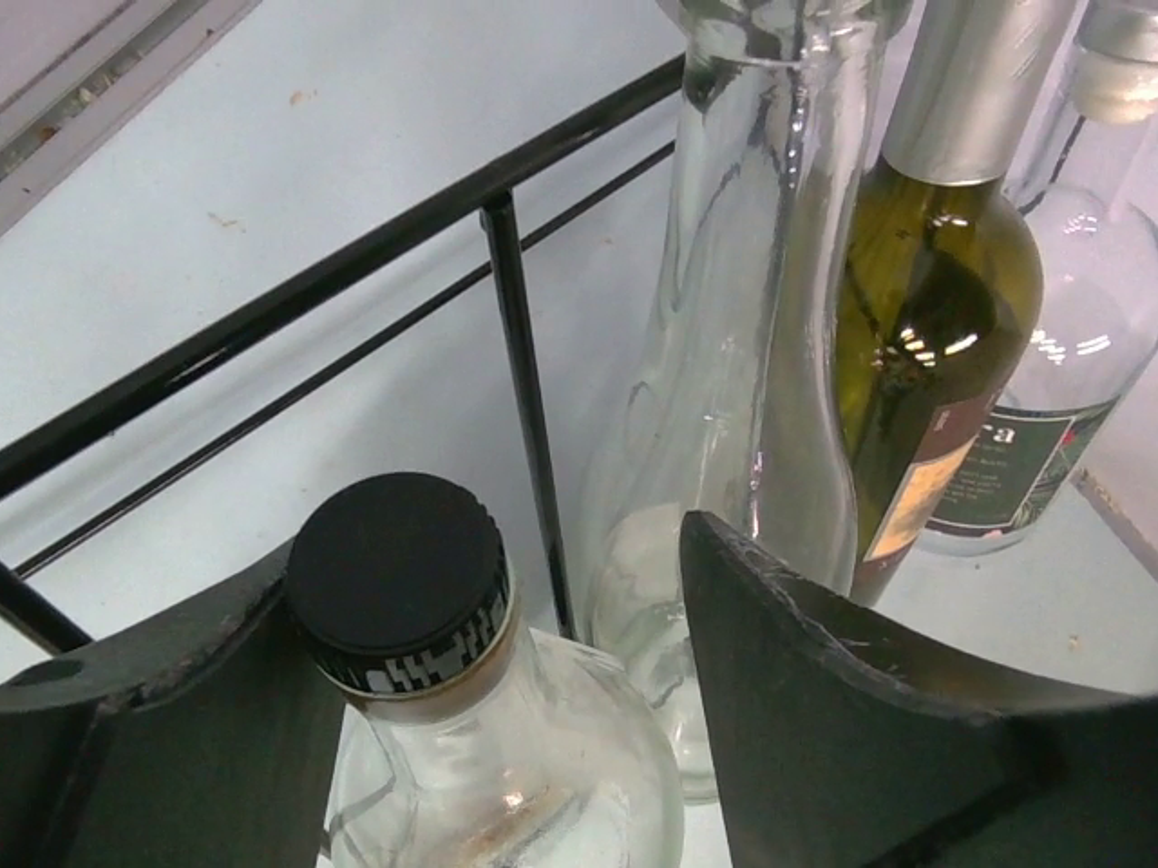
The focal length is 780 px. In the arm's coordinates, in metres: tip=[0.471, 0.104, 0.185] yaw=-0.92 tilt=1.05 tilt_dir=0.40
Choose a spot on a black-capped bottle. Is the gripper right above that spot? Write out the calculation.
Black-capped bottle: pixel (400, 577)
Where the gripper would land: (352, 526)
Gap right in the image: about -0.034 m (measured in the arm's xy plane; from this camera angle, the point appears right of the landing spot)
Gap up in the image: about -0.005 m
Image right, in the arm's axes = (cos(yaw), sin(yaw)) = (cos(-0.92), sin(-0.92)) = (0.606, -0.796)
Image up, in the arm's axes = (-sin(yaw), cos(yaw)) = (0.796, 0.606)
Move = gap right * image right + gap up * image up = -0.034 * (0.606, -0.796) + (-0.005) * (0.796, 0.606) = (-0.025, 0.024) m
Goal = tip + move = (0.471, 0.104) + (-0.025, 0.024) = (0.446, 0.128) m
Length of the move = sqrt((-0.025)^2 + 0.024^2) = 0.035 m
Lined up (within 0.02 m)? 0.035 >= 0.02, so no
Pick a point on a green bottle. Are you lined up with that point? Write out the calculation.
Green bottle: pixel (934, 362)
Where the gripper would land: (352, 526)
Gap right in the image: about 0.122 m
Gap up in the image: about 0.043 m
Image right, in the arm's axes = (cos(yaw), sin(yaw)) = (cos(-0.92), sin(-0.92)) = (0.606, -0.796)
Image up, in the arm's axes = (-sin(yaw), cos(yaw)) = (0.796, 0.606)
Move = gap right * image right + gap up * image up = 0.122 * (0.606, -0.796) + 0.043 * (0.796, 0.606) = (0.108, -0.071) m
Goal = tip + move = (0.471, 0.104) + (0.108, -0.071) = (0.579, 0.033) m
Length of the move = sqrt(0.108^2 + (-0.071)^2) = 0.129 m
Lined up (within 0.02 m)? 0.129 >= 0.02, so no
